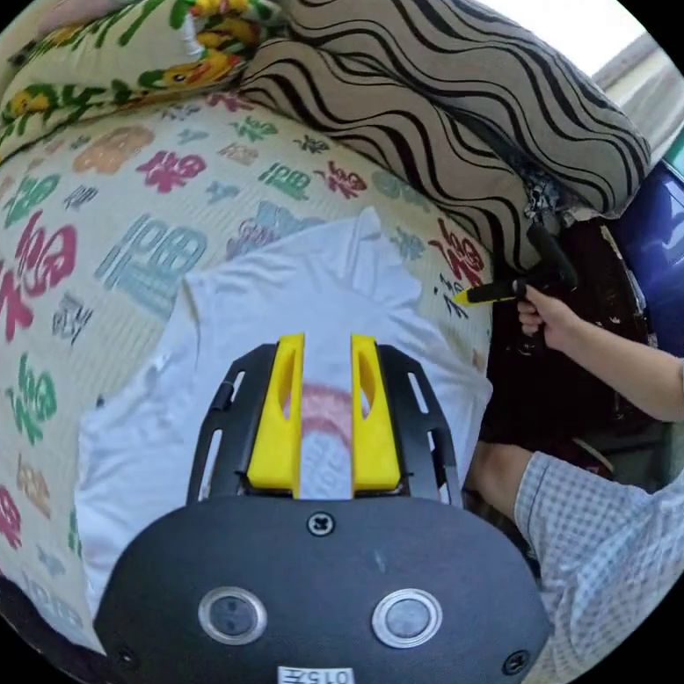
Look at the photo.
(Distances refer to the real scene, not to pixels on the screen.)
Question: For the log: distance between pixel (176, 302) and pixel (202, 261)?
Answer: Approximately 7.1 cm.

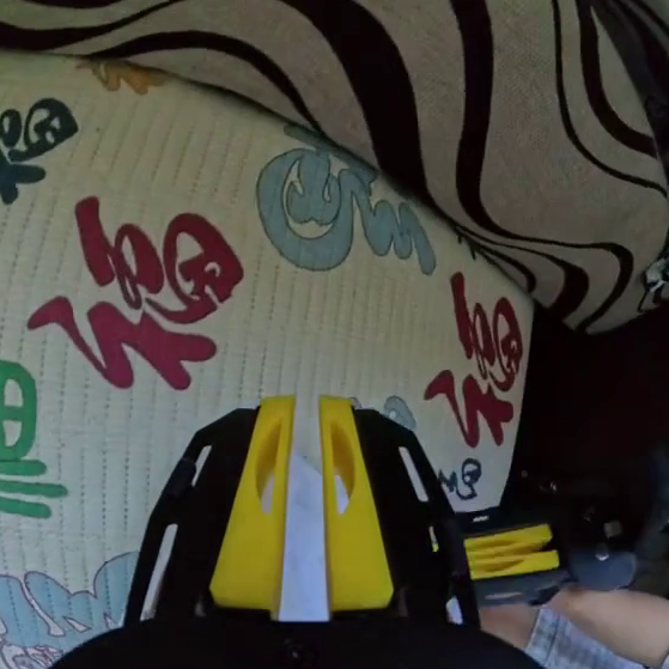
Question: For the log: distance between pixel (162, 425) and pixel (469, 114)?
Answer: Approximately 27.5 cm.

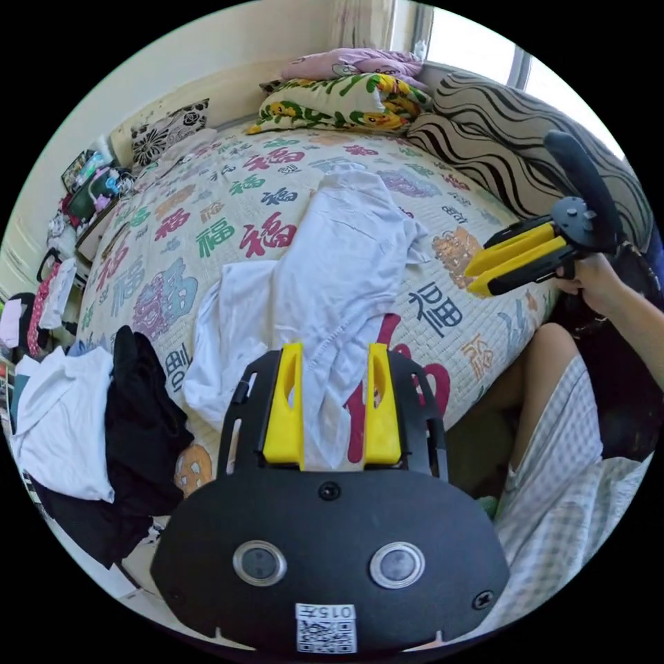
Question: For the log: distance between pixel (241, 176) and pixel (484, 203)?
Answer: Approximately 77.8 cm.

